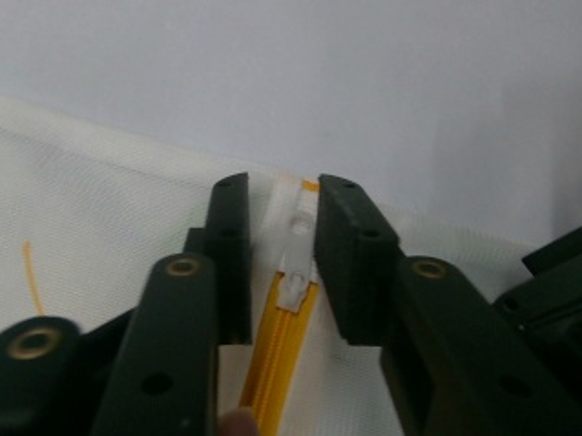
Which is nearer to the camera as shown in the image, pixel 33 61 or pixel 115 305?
pixel 115 305

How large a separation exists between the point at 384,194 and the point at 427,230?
0.018m

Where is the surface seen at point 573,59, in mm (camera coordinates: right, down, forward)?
(112, -63, 167)

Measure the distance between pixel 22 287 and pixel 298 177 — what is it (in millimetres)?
81

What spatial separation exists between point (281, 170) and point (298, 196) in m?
0.018

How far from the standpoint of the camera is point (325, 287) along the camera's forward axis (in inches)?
3.63

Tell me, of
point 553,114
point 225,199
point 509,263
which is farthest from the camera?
point 553,114

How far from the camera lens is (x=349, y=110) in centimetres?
13.8

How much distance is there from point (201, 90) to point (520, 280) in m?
0.113

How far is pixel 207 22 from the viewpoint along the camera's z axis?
14.4cm

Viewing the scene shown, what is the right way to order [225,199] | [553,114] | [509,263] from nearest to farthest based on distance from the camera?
[225,199], [509,263], [553,114]

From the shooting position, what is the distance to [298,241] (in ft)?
0.343

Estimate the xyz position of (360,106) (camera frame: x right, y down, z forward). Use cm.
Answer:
(2.4, -3.9, 14.0)

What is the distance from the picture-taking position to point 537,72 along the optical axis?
6.31 inches

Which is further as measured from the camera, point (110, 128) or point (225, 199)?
point (110, 128)

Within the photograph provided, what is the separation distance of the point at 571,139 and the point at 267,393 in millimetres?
138

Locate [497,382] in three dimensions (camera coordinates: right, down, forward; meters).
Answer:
(0.025, 0.020, 0.050)

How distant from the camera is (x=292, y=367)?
101mm

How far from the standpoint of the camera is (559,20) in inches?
6.88

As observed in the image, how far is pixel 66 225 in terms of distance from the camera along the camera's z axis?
106mm

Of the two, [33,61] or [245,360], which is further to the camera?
[33,61]

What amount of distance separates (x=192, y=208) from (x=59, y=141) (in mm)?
47

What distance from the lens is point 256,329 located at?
0.330 ft
